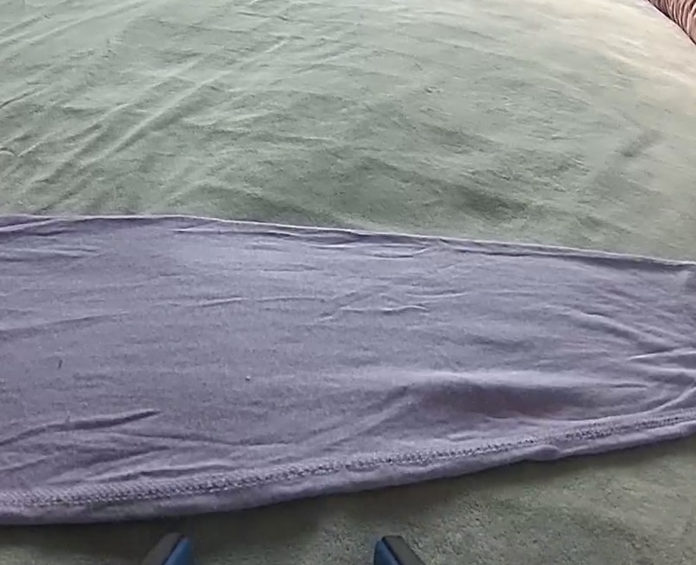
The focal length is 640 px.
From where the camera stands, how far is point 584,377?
21.9cm

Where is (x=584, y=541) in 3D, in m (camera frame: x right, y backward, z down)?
(0.071, -0.168, 0.072)

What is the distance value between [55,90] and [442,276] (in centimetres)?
27.0

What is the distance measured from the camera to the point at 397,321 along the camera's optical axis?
0.228 metres

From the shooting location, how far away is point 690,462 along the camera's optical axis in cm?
19.8

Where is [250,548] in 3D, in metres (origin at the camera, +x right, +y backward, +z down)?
(-0.025, -0.155, 0.068)

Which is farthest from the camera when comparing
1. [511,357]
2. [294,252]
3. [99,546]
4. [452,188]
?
[452,188]

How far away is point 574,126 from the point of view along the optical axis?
410 mm

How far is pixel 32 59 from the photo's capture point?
407 mm

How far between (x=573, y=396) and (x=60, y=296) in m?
0.185

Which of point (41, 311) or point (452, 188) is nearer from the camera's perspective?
point (41, 311)

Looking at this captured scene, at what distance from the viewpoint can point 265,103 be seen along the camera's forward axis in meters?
0.364

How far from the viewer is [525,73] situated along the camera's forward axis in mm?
479

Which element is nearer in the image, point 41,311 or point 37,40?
point 41,311

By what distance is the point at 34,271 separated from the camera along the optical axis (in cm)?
22.6

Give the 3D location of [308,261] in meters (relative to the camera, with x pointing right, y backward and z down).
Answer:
(-0.015, -0.252, -0.008)

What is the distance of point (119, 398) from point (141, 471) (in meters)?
0.028

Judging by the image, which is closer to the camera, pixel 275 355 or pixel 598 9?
pixel 275 355

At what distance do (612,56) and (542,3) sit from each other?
0.191m

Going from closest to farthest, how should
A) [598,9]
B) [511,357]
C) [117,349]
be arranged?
[117,349] < [511,357] < [598,9]

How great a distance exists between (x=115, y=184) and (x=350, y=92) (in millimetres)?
171

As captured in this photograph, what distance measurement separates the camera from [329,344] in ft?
0.705

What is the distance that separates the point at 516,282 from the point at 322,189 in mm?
98
